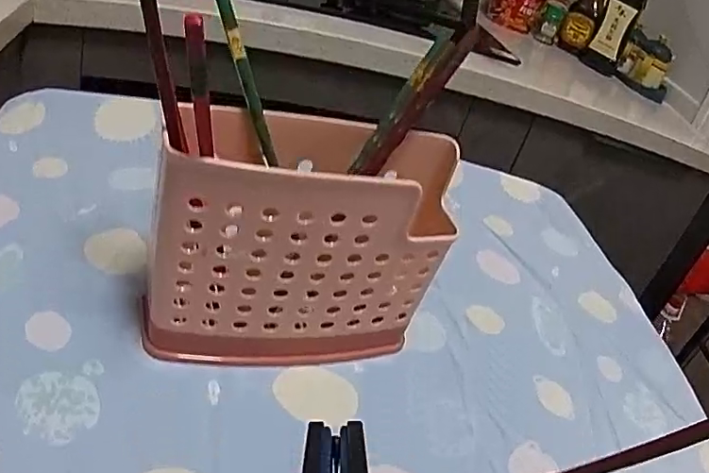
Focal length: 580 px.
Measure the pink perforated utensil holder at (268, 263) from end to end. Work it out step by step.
True span ≈ 15.8 cm
Endpoints: (290, 363), (314, 116)
Span in pixels = √((314 - 290)² + (363 - 116)²) = 248 px
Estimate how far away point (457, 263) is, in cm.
52.2
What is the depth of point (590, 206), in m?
1.05
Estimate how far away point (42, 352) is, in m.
0.32
